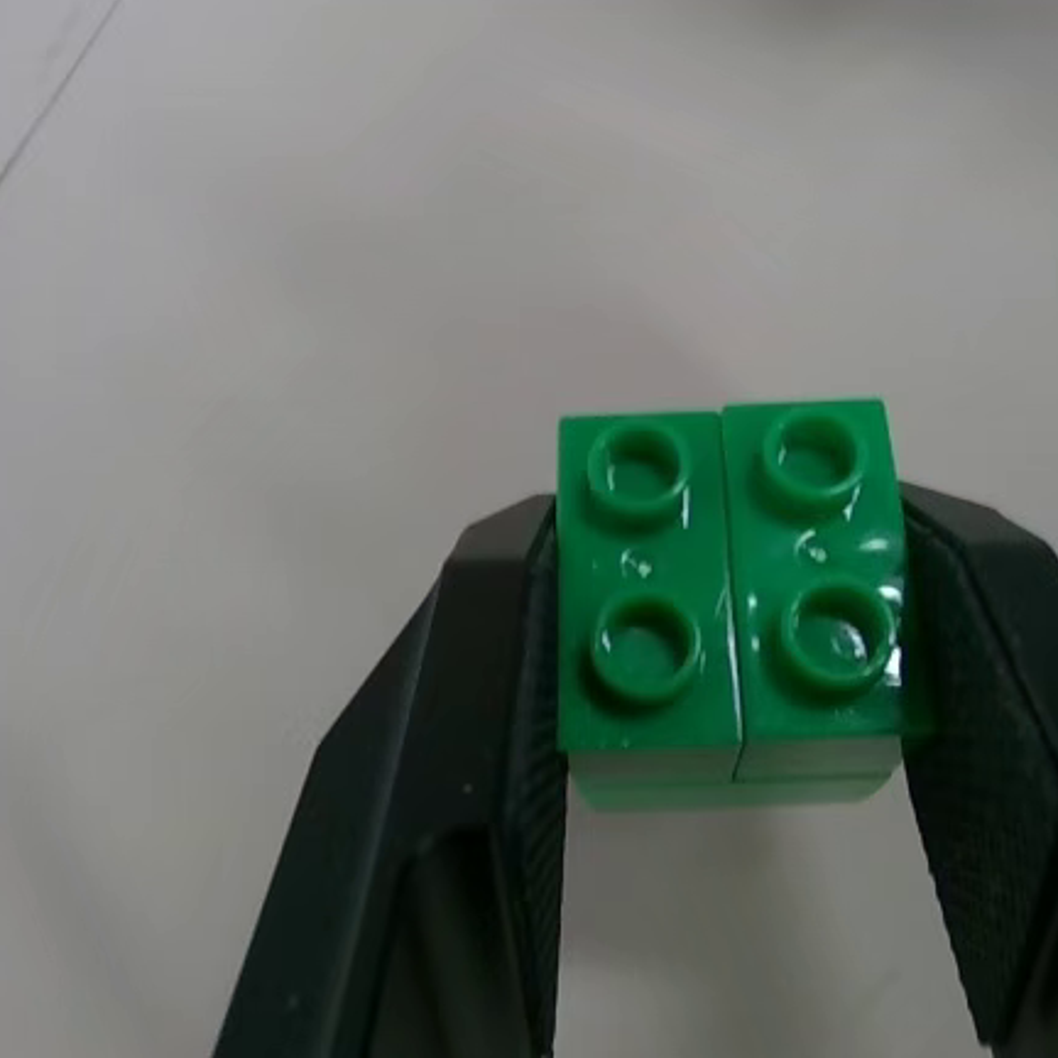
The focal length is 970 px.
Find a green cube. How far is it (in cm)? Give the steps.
Position in the image: (647, 667)
Endpoints: (638, 415), (652, 782)
Apparent size = √((652 − 638)² + (782 − 415)²) = 367 px
Real size ≈ 3.3 cm
Distance from the camera = focal length × real size ÷ apparent size = 970 × 3.3 ÷ 367 = 8.7 cm
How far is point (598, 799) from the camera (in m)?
0.10
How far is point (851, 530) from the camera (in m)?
0.09
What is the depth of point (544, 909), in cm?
7.1
